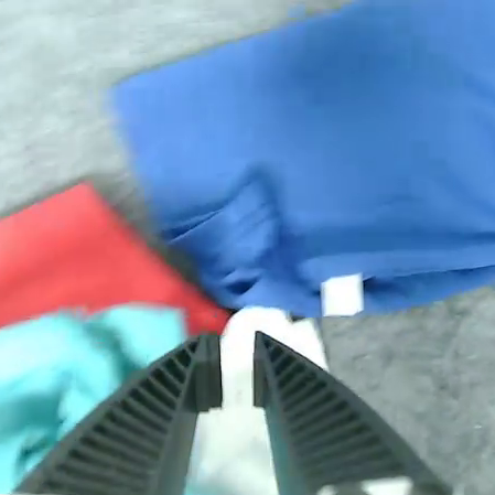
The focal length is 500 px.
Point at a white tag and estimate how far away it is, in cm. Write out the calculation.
Location: (342, 292)
Edge pixels: (321, 297), (363, 294)
Size in pixels = √((363 - 321)² + (297 - 294)²) = 42 px
True size ≈ 2.0 cm
Distance from the camera = focal length · true size / size in pixels = 500 · 2.0 / 42 = 23.8 cm
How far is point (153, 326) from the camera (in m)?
0.172
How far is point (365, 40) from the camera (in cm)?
23.5
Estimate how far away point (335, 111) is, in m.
0.241
